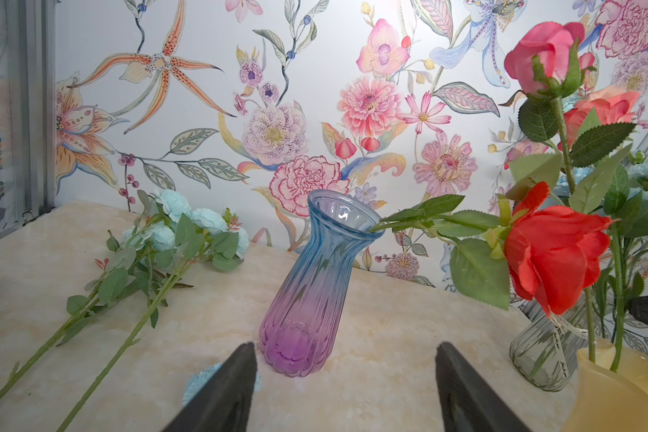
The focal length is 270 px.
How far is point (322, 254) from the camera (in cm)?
31.0
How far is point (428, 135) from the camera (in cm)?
56.2
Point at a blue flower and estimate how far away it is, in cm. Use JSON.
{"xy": [173, 201], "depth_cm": 41.4}
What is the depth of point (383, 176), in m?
0.58
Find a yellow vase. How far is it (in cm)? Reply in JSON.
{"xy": [637, 411], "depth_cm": 19.4}
